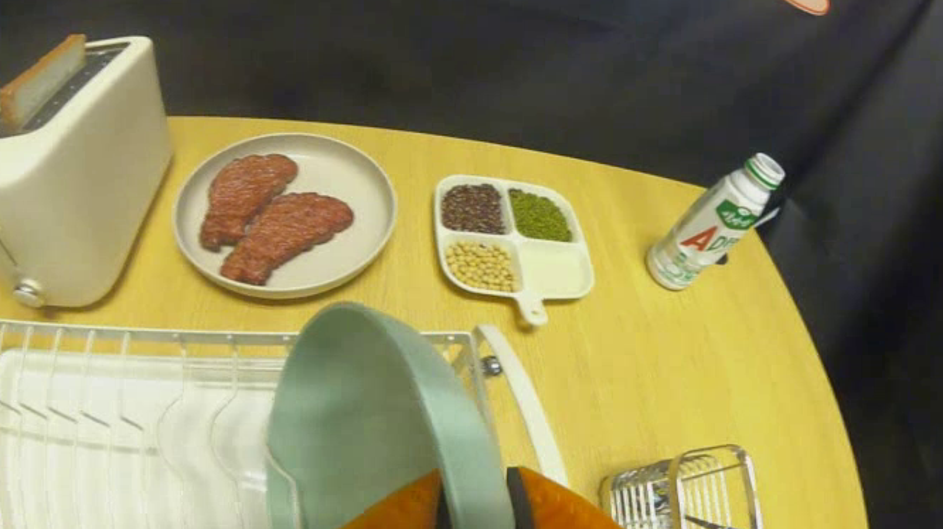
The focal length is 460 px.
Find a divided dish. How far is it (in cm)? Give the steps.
Location: (513, 241)
Opposite edges: (435, 239), (592, 265)
Size in the image = sqrt((592 - 435)^2 + (265 - 239)^2) = 159 px
Physical size ≈ 16.1 cm
Distance from the camera = focal length * physical size / size in the image = 460 * 16.1 / 159 = 46.6 cm
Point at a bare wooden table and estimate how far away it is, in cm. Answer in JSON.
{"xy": [647, 375], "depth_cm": 42.0}
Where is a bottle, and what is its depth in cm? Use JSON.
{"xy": [714, 225], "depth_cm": 41.9}
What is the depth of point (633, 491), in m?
0.300
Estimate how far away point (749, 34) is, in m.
0.522
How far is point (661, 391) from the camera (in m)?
0.412
